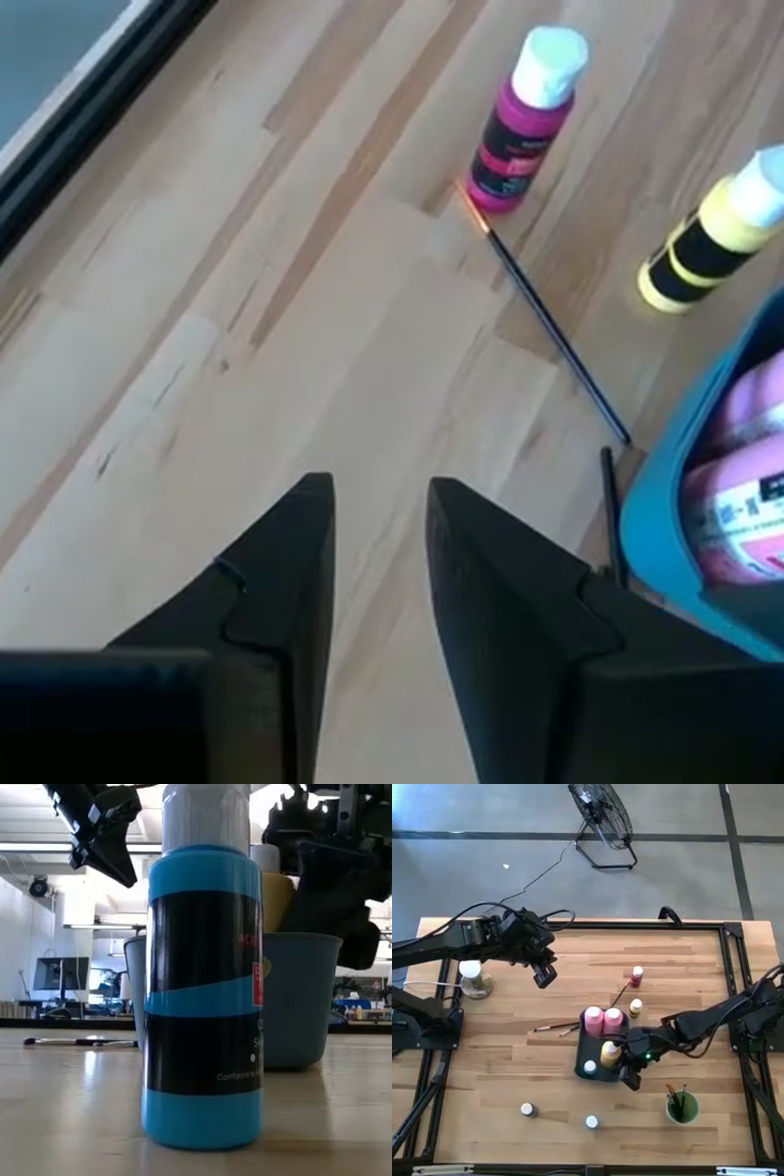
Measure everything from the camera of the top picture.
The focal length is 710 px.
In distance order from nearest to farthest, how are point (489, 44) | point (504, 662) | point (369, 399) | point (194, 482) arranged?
point (504, 662), point (194, 482), point (369, 399), point (489, 44)

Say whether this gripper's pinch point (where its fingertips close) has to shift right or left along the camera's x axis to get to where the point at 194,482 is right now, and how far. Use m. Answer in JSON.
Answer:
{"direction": "left", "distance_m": 0.091}

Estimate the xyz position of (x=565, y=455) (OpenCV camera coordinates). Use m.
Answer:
(0.082, 0.031, 0.347)

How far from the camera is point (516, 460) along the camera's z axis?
0.344m

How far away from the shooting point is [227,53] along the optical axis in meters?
0.403

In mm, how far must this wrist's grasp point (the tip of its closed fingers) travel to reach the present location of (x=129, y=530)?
236

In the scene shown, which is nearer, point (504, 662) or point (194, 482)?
point (504, 662)

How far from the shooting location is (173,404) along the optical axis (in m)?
0.331

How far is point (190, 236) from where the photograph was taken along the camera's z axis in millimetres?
362

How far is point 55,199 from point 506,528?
0.354m

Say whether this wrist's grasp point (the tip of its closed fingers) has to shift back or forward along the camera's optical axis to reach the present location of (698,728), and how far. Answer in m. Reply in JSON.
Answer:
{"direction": "back", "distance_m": 0.065}

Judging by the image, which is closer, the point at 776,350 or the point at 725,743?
the point at 725,743

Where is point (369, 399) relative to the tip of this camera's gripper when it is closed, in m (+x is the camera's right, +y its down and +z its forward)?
(-0.011, -0.016, 0.235)

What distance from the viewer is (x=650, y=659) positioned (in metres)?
0.059

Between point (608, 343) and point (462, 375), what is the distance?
0.078 meters

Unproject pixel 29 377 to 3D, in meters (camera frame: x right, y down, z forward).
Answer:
(-0.176, -0.007, 0.326)

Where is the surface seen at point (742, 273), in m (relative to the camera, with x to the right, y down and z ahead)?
(0.184, -0.063, 0.394)

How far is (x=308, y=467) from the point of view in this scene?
0.330 m

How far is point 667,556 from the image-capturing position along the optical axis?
272 mm

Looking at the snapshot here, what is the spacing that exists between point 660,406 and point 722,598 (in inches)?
3.65

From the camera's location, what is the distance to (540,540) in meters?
0.084

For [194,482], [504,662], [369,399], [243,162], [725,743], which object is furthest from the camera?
[243,162]

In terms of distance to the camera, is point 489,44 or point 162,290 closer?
point 162,290

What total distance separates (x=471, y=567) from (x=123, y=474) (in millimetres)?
271

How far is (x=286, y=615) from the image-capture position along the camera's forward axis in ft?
0.207

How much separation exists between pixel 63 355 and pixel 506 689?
1.031 ft

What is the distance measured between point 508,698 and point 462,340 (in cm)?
29.4
